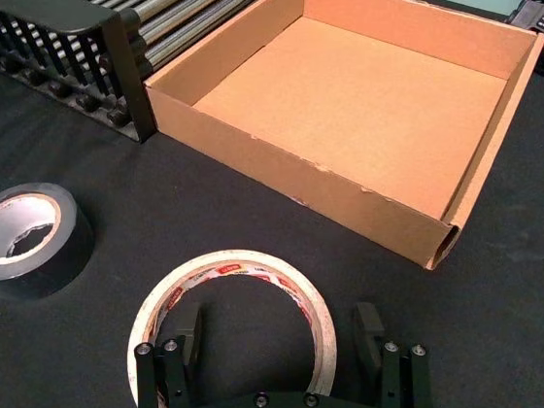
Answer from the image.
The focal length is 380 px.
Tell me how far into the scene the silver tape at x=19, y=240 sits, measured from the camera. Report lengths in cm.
21.1 cm
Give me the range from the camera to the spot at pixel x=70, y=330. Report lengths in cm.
18.1 cm
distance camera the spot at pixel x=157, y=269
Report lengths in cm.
20.1 cm
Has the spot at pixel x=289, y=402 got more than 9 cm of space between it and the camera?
yes
